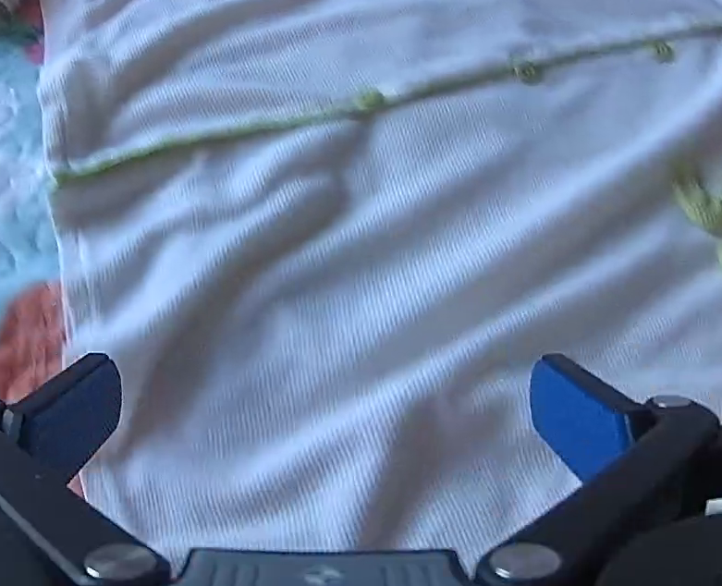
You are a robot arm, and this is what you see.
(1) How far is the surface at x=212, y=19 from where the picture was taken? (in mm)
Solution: 406 mm
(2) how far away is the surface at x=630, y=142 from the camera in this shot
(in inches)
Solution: 14.5 in
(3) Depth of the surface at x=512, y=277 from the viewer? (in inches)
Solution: 12.7 in
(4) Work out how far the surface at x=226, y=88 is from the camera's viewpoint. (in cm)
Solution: 37.8 cm
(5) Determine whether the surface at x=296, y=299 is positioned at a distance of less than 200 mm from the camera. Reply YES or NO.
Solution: NO
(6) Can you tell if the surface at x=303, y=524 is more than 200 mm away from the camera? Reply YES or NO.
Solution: YES
